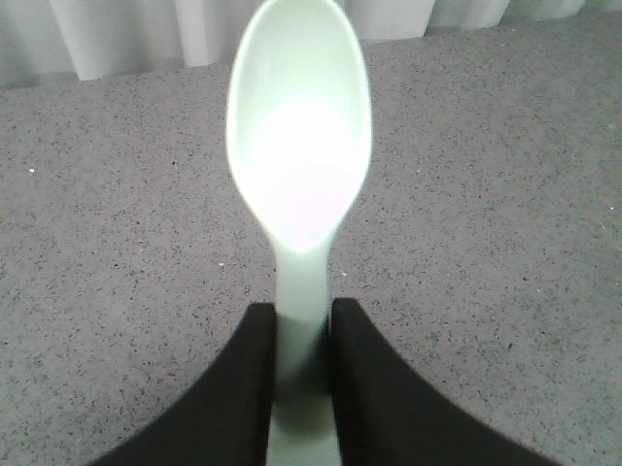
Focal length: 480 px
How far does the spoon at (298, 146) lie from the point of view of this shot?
14.1cm
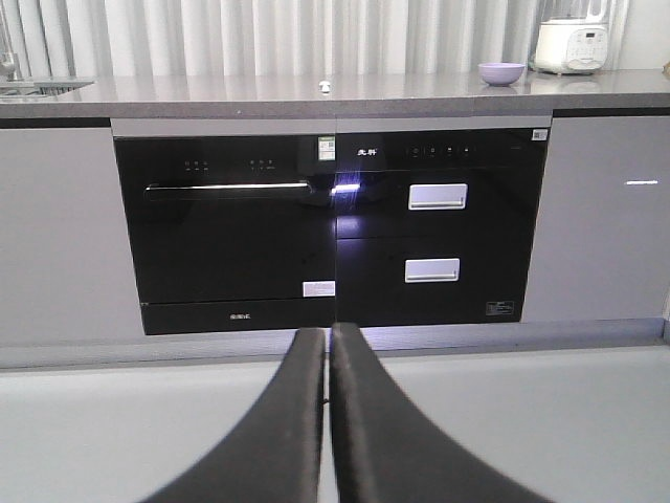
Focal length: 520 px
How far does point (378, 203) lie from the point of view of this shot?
147.2cm
